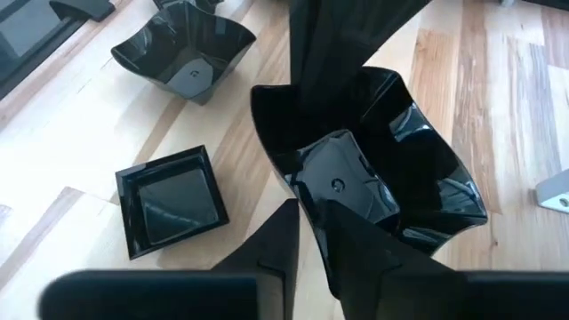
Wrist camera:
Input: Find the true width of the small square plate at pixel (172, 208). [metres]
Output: It's about 0.062 m across.
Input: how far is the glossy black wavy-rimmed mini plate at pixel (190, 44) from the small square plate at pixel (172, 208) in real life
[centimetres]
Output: About 15.1 cm apart.
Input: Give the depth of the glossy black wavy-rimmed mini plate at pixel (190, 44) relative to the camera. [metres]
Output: About 0.259 m.
